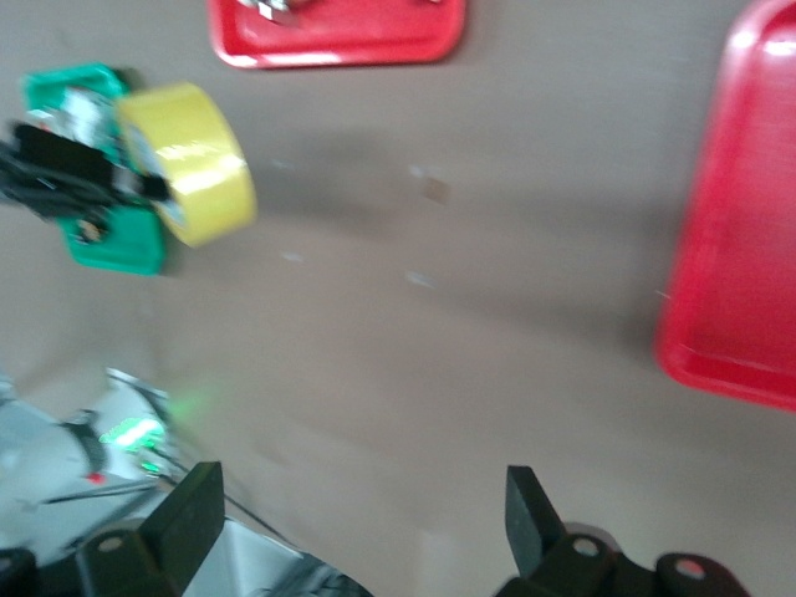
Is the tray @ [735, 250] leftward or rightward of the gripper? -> Right
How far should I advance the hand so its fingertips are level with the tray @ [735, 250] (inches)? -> 10.7 inches
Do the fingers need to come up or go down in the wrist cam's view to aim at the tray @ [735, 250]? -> Up
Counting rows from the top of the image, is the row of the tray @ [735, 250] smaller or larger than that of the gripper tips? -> Smaller
